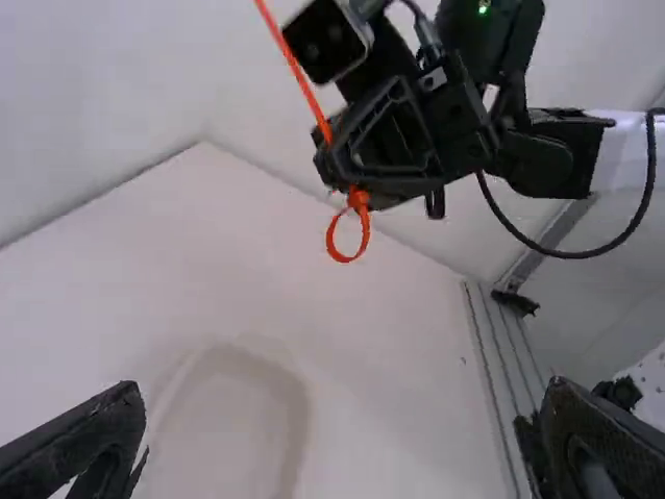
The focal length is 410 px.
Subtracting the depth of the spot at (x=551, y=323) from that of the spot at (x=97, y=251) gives -43 centimetres.
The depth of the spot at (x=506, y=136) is 29 centimetres.
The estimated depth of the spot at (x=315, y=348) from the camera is 56 centimetres.
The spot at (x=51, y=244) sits 50 centimetres from the camera.
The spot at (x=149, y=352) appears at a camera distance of 44 centimetres.
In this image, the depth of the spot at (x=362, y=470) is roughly 44 centimetres.
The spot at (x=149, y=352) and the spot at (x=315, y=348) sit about 21 centimetres from each other.
